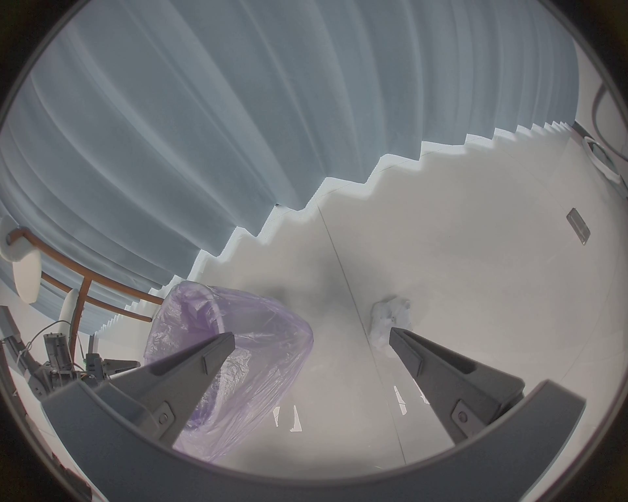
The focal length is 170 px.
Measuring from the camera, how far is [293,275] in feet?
1.498

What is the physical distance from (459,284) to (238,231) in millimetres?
701

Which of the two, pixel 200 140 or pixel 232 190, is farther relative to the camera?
pixel 232 190

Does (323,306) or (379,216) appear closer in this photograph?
(323,306)

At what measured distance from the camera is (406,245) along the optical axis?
0.380 m

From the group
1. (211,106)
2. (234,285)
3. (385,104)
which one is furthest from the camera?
(234,285)

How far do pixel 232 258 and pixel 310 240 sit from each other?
11.59 inches

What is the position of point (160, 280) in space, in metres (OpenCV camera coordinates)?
(-0.703, 0.138, 0.606)

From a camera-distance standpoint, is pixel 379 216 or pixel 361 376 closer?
pixel 361 376

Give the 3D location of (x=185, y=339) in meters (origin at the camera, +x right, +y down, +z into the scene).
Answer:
(-0.222, 0.154, 0.230)

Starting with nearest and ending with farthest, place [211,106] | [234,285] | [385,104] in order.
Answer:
[211,106] < [385,104] < [234,285]

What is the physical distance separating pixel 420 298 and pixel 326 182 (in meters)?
0.485

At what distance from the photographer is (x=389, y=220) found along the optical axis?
43.1 centimetres

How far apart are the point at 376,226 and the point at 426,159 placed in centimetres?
32.7

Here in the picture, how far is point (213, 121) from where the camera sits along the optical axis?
306mm

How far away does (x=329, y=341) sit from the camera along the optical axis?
340 mm

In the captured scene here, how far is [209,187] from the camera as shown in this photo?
0.368 m

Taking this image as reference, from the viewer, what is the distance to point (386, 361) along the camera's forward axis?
274 mm

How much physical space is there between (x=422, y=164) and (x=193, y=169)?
0.663 meters

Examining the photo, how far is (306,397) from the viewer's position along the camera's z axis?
288 mm

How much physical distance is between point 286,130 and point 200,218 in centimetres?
38.3

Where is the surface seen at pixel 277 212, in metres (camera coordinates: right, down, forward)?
(-0.133, -0.140, 0.612)

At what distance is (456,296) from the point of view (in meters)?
0.281
